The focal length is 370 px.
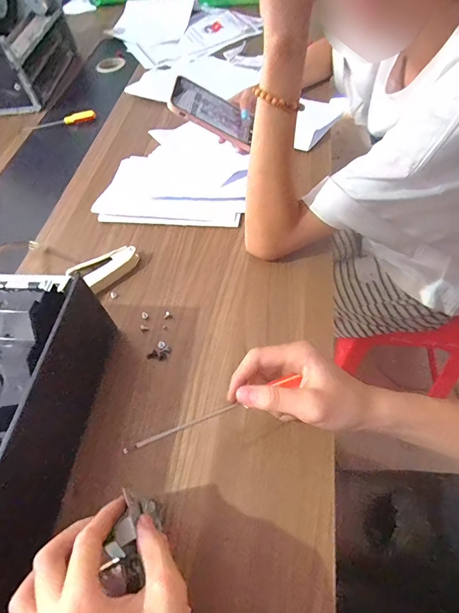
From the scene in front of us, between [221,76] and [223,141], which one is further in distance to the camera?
[221,76]

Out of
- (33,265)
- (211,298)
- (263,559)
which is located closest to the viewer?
(263,559)

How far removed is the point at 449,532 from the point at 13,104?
3.471 feet

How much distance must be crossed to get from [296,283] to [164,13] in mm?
1117

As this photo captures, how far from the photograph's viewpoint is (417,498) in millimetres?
436

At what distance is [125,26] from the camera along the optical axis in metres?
1.20

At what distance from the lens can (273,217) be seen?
42.1 centimetres

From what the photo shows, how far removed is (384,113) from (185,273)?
0.38 metres

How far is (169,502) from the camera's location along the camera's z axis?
0.32 m

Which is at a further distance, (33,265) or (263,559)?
(33,265)

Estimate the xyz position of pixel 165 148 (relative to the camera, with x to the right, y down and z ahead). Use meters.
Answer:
(-0.110, -0.272, 0.631)

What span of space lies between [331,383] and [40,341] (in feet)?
0.87

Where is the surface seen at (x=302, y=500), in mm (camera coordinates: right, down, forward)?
(63, 168, 317)

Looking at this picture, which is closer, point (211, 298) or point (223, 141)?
point (211, 298)

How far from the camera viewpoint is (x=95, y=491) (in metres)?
0.33

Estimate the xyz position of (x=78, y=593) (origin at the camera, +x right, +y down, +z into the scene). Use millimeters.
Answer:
(-83, 158, 201)

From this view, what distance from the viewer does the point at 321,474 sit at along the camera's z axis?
1.066ft

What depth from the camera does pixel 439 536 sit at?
1.358 ft

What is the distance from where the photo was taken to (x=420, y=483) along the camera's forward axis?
0.45 meters

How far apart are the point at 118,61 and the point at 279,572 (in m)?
1.09

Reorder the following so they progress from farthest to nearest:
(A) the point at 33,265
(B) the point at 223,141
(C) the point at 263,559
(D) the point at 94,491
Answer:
(B) the point at 223,141, (A) the point at 33,265, (D) the point at 94,491, (C) the point at 263,559

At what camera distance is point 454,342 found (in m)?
0.76

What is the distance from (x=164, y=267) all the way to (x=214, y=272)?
0.225 ft
